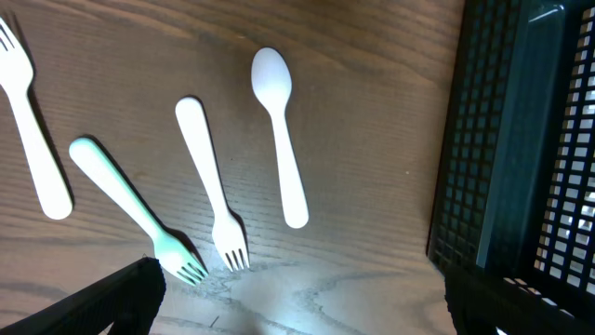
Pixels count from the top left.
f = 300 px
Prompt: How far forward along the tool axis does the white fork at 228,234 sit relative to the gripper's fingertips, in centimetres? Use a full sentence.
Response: Ignoring sideways offset, the white fork at 228,234 is ahead of the fingertips along the gripper's axis by 14.7 centimetres.

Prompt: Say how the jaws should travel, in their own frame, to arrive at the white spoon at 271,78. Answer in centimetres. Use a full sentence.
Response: In the end effector's own frame, reaching the white spoon at 271,78 takes a move of 2.4 centimetres to the left, 2.7 centimetres up and 19.6 centimetres forward.

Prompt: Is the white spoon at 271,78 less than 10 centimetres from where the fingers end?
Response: no

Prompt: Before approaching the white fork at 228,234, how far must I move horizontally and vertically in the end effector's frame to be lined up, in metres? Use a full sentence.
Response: To center the white fork at 228,234 on the tool axis, the gripper moves 0.064 metres to the left and 0.100 metres down.

